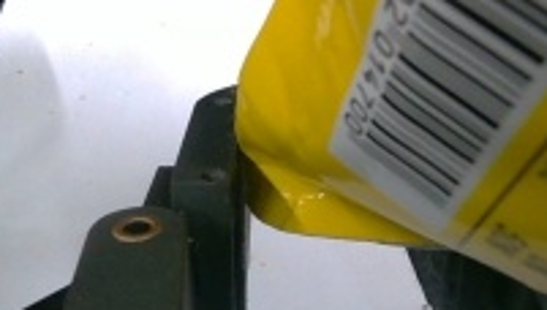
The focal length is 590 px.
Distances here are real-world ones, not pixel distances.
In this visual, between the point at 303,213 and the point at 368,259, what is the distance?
0.460ft

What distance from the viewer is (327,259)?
8.70 inches

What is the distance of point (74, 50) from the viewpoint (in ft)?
1.041

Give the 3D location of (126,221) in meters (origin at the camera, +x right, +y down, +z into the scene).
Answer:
(-0.019, 0.008, 0.076)

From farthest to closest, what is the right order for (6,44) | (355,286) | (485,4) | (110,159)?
(6,44)
(110,159)
(355,286)
(485,4)

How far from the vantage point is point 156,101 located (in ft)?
0.932

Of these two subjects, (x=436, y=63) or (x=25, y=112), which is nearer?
(x=436, y=63)

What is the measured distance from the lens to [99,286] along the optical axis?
0.216 feet

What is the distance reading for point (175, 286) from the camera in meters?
0.066

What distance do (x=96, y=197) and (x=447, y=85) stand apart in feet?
0.719

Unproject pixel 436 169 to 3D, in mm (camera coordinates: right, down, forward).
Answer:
(17, 1, 63)

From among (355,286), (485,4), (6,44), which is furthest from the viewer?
(6,44)

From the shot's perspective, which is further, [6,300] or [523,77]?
[6,300]

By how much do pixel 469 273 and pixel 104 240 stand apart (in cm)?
5.0

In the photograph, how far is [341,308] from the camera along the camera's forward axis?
20.9cm

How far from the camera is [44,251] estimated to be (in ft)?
0.791

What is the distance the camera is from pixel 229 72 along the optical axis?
29.1cm

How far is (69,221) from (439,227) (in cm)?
20.9

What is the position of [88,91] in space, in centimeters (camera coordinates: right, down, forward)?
(-9.3, -3.2, 29.5)

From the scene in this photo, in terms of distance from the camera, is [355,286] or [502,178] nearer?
[502,178]

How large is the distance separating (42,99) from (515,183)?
0.279 m

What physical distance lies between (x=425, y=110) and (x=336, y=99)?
1.3 cm

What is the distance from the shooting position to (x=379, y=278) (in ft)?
0.700
